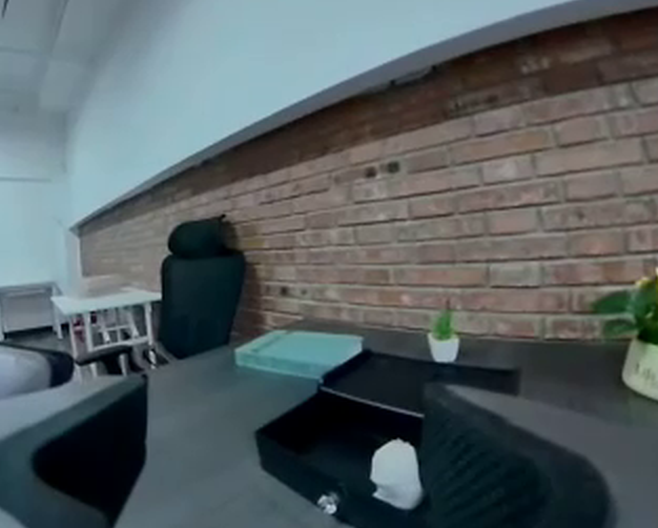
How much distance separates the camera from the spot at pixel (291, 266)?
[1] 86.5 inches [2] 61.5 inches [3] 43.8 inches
[3] 43.8 inches
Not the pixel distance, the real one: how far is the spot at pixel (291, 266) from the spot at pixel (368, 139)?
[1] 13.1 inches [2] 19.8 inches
[2] 19.8 inches
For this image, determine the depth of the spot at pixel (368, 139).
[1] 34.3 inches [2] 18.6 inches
[1] 34.3 inches
